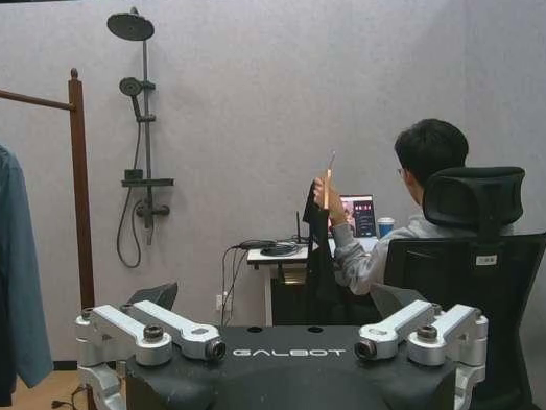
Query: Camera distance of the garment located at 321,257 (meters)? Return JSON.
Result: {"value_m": 1.33}
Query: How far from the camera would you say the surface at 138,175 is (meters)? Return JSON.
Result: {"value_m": 2.26}
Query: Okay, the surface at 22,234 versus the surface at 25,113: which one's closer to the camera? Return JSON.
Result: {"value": "surface at 22,234"}
